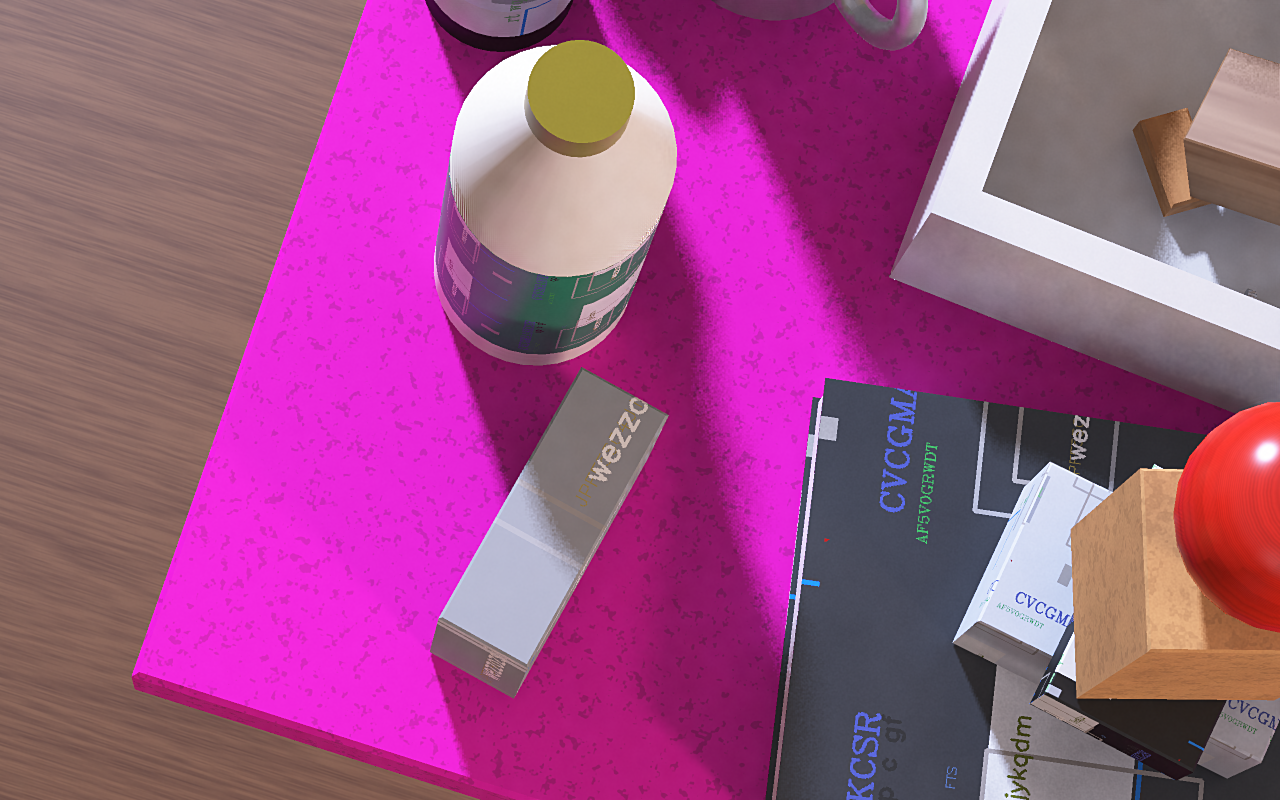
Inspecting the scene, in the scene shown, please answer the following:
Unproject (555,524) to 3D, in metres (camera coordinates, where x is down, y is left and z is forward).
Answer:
(0.038, 0.026, 1.026)

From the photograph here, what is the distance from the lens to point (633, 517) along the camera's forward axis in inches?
43.08

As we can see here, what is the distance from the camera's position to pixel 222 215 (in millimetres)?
1773

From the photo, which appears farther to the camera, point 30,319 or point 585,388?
point 30,319

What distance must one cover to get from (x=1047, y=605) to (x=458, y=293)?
0.208m

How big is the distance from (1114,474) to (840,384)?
9.3 cm

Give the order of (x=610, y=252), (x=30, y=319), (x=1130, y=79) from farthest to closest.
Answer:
(x=30, y=319) > (x=1130, y=79) > (x=610, y=252)

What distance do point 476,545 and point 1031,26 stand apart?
0.242 m

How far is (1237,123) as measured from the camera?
1.090m

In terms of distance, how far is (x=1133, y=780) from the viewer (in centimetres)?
106.3

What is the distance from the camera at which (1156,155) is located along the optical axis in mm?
1126

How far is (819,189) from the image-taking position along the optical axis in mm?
1127

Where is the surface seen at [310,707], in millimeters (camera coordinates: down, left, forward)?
(97, 104, 1069)

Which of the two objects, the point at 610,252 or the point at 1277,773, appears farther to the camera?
the point at 1277,773

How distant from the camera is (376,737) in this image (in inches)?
42.09

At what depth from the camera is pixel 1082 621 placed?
0.998 m

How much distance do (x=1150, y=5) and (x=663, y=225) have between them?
18.6 cm
